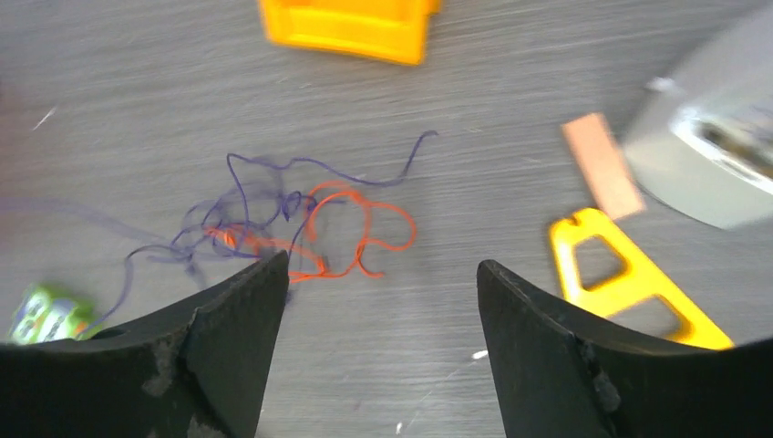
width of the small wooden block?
The small wooden block: about 2.9 centimetres.
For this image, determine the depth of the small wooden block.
Roughly 27.6 centimetres from the viewpoint.
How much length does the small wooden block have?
That's around 7.6 centimetres.
